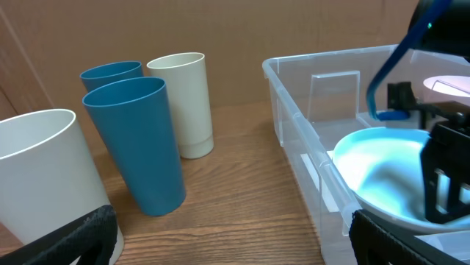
The longest measurement of the blue cup at (x=126, y=105) is around 17.9 centimetres.
By my estimate, the container at (x=319, y=81) is 43.6 centimetres from the camera.
The real-world width of the blue cup at (x=126, y=105) is close to 7.4 centimetres.
